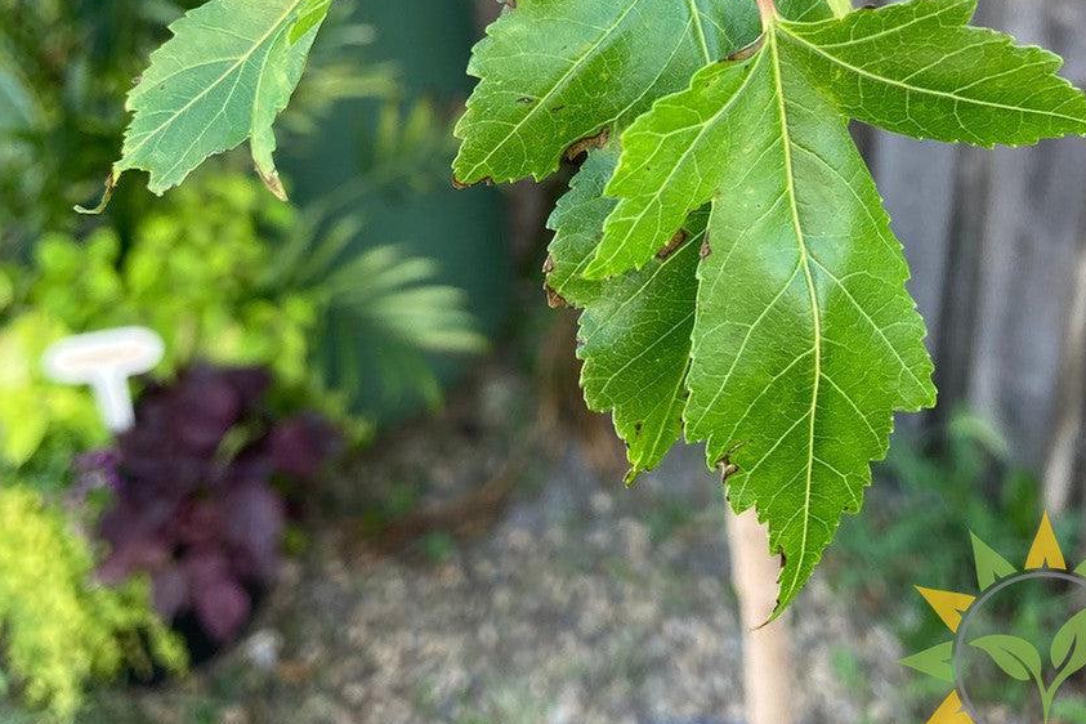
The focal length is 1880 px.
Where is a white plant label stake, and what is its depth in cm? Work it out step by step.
Pixel: (106, 366)
Endpoints: (43, 361), (151, 369)
Size in the image = sqrt((151 - 43)^2 + (369 - 361)^2) = 108 px
Real size ≈ 5.2 cm
Distance from the camera = focal length * real size / size in the image = 1880 * 5.2 / 108 = 90.5 cm
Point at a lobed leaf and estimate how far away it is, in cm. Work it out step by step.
Pixel: (812, 241)
Endpoints: (781, 602), (888, 9)
Size in the image = sqrt((888 - 781)^2 + (602 - 9)^2) = 603 px
Real size ≈ 13.3 cm
Distance from the camera = focal length * real size / size in the image = 1880 * 13.3 / 603 = 41.5 cm
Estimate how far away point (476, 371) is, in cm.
132.1
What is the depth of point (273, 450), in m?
1.01
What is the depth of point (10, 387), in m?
0.97
